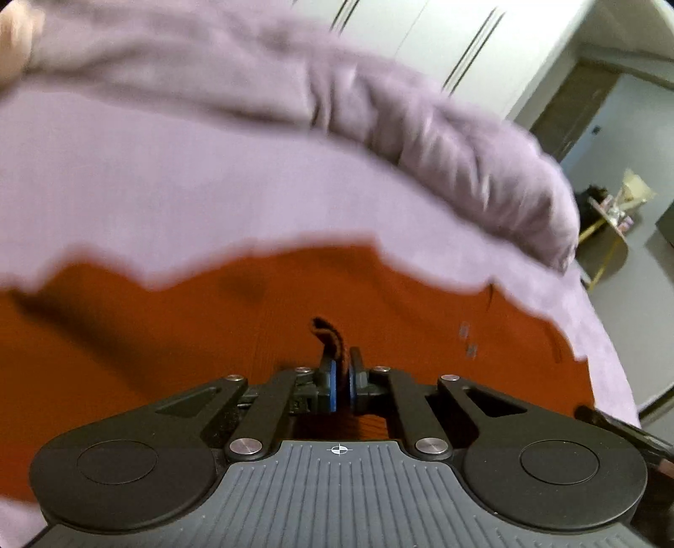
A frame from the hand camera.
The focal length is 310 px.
Between the surface at (132, 255) and the surface at (273, 313), how far is it?
11.4 cm
The surface at (252, 292) is how far from the camera?
21.1 cm
What's the range from the camera to the surface at (297, 156)?
40.0 cm
depth from camera for the surface at (273, 313)
20.6 cm
Camera-to-surface at (338, 306) range?
23.8 cm
The surface at (456, 291) — depth?
32.8 cm
Is the surface at (132, 255) set back farther from the camera than the surface at (200, 90)?
no
How far is the surface at (200, 90) from the surface at (297, 156)?
18.1 cm
